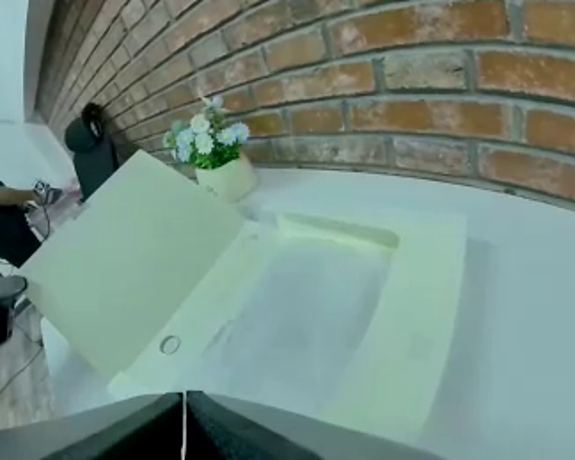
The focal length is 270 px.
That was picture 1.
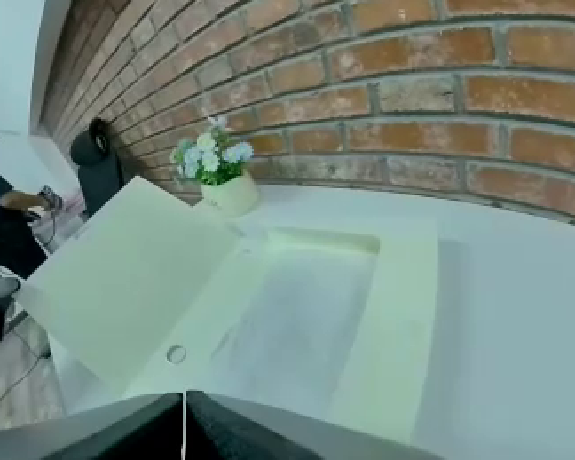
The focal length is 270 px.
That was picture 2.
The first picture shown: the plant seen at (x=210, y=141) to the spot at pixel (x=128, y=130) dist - 70 cm
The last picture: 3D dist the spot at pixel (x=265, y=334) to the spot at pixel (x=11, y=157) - 272 cm
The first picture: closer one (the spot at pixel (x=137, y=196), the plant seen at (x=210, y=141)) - the spot at pixel (x=137, y=196)
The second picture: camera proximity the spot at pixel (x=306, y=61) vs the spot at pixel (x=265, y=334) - the spot at pixel (x=265, y=334)
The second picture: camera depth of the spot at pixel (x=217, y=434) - 7 cm
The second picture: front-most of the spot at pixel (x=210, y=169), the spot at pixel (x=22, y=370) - the spot at pixel (x=210, y=169)
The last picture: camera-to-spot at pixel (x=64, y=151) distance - 171 cm
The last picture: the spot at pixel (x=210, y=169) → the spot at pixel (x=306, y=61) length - 25 cm
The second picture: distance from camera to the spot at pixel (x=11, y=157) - 152 cm
